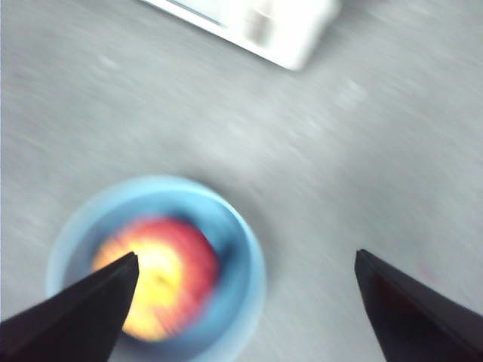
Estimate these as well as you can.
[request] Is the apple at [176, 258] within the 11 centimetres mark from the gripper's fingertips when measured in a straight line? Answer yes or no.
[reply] Yes.
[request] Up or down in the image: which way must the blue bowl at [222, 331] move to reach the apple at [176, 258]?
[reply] up
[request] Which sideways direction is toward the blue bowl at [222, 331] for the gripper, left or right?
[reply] left
